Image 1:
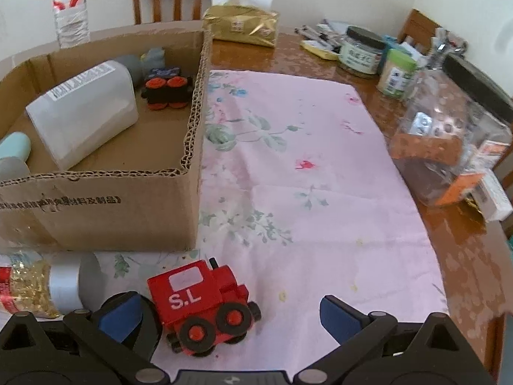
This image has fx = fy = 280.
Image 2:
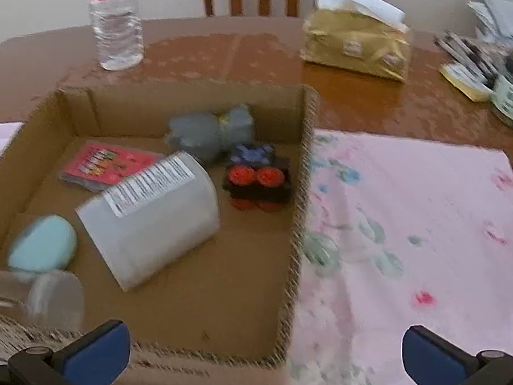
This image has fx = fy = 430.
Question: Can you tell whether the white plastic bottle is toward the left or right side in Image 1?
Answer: Left.

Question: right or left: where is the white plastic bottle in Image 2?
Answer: Left.

